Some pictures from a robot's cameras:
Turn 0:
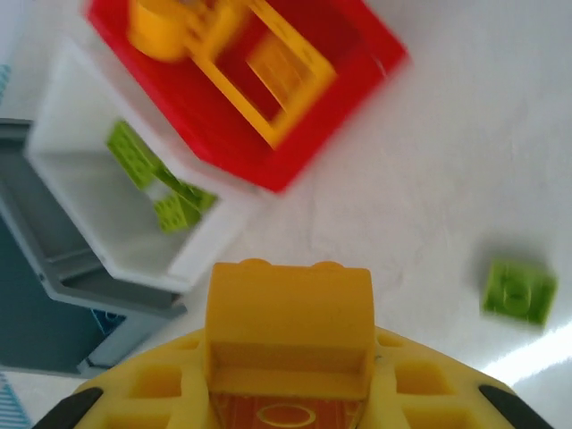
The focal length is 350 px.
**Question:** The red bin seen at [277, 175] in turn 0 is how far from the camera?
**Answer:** 23.3 cm

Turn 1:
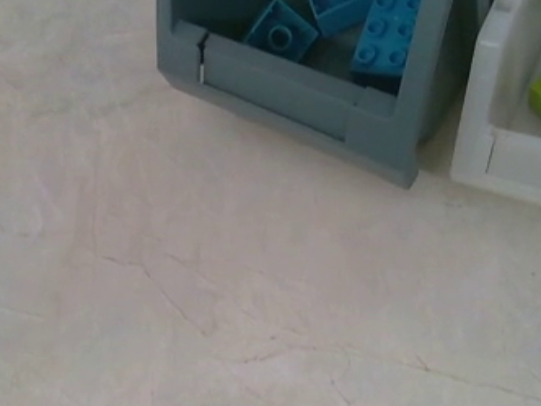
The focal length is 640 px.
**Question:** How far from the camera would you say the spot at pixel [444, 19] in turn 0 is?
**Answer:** 20.7 cm

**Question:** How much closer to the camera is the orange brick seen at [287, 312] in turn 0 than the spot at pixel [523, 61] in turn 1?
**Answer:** 23.4 cm

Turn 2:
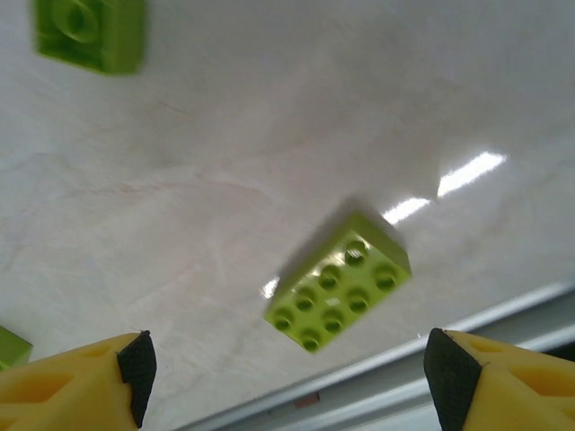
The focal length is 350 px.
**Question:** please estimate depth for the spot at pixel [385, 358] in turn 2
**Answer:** 18.5 cm

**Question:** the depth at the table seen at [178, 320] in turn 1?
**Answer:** 34.9 cm

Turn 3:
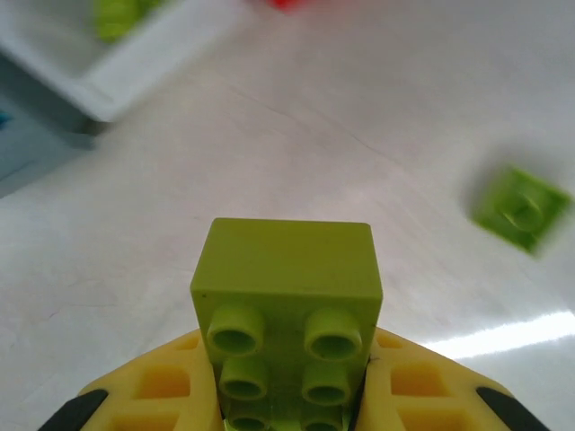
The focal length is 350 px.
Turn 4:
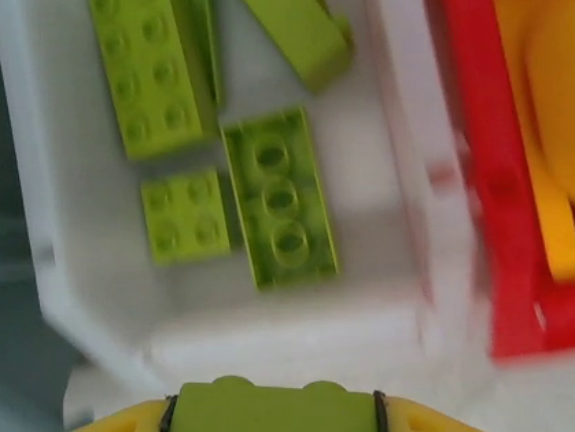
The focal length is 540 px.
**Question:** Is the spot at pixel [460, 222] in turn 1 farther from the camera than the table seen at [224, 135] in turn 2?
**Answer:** yes

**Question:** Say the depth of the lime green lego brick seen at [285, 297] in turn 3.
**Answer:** 5.9 cm

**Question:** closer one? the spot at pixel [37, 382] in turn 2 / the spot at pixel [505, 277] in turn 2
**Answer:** the spot at pixel [37, 382] in turn 2

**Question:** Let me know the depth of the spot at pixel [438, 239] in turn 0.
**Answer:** 23.1 cm

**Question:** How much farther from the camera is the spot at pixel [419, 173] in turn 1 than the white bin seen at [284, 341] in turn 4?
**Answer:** 15.9 cm

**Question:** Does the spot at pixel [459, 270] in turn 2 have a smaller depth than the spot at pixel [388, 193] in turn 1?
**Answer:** yes

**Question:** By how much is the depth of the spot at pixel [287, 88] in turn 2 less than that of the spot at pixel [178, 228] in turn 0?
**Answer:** 17.2 cm

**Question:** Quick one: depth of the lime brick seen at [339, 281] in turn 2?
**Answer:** 14.7 cm

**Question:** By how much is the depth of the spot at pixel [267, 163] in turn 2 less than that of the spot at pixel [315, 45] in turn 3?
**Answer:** 5.0 cm

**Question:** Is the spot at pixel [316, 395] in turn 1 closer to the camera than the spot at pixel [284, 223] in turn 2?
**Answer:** no

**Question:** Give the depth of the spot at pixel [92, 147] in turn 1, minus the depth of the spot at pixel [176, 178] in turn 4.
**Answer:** 20.6 cm

